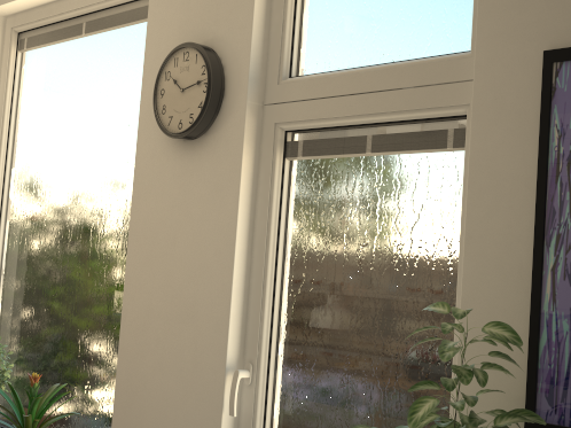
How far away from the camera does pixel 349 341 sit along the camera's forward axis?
3324 mm

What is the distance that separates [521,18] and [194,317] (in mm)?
1617

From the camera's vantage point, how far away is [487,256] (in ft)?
9.28

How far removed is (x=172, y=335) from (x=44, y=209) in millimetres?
1458

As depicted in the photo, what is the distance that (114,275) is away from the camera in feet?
14.6

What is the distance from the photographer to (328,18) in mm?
3543

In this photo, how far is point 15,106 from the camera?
529 centimetres

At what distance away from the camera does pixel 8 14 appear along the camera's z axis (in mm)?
5336

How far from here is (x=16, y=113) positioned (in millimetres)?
5275

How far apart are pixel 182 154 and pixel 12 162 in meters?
1.72

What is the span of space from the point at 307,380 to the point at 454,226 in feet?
2.53

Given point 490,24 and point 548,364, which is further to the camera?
point 490,24

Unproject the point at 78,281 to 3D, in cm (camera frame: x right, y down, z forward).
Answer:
(-96, 31, 466)

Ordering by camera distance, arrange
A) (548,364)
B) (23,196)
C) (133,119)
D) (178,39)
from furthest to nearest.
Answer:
(23,196)
(133,119)
(178,39)
(548,364)

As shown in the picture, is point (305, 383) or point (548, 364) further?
point (305, 383)

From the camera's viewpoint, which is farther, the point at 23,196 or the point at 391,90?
the point at 23,196

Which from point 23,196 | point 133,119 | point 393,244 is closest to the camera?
point 393,244

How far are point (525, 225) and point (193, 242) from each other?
1.42m

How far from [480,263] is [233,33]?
1.40 metres

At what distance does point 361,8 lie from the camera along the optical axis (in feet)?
11.3

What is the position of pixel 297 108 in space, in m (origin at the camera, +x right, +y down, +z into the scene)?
(0.04, -0.37, 3.56)

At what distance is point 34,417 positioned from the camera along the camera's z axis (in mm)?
4536

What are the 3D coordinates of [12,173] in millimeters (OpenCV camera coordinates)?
(-1432, -210, 5242)
